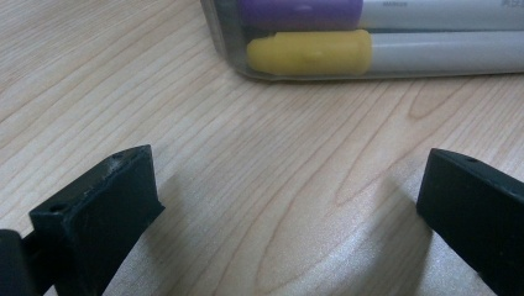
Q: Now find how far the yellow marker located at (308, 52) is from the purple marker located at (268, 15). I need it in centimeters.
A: roughly 2.1 cm
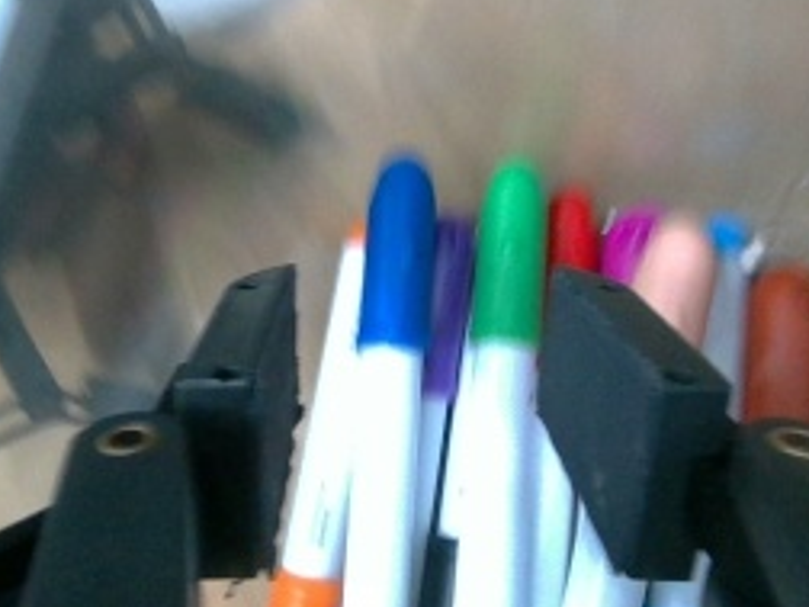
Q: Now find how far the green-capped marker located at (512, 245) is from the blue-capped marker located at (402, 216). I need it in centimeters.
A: roughly 2.7 cm
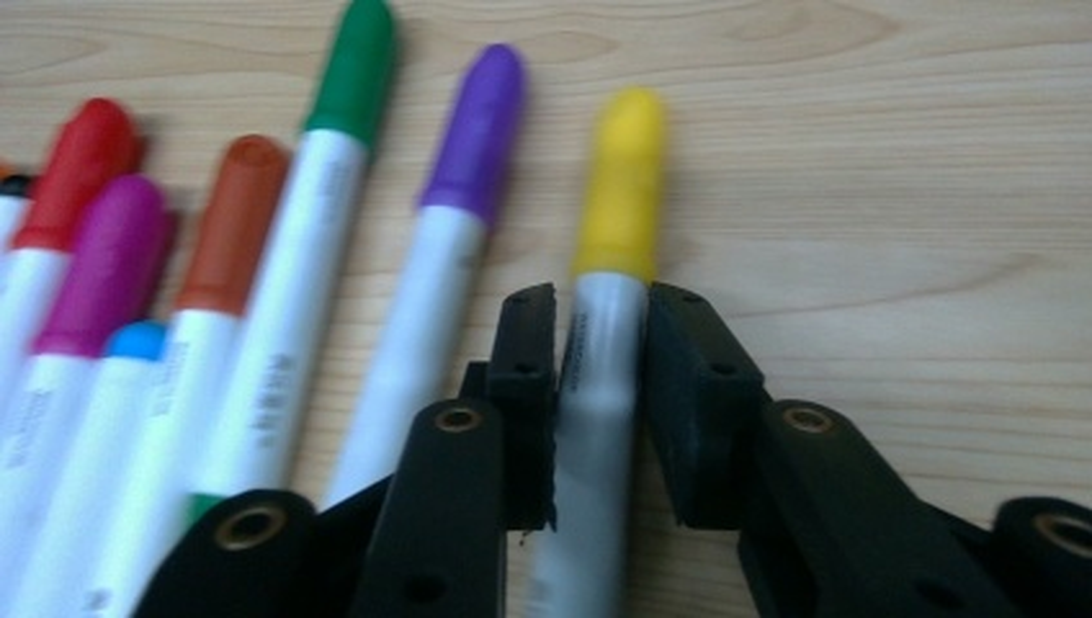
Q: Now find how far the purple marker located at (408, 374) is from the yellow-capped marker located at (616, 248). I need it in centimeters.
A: roughly 4.9 cm
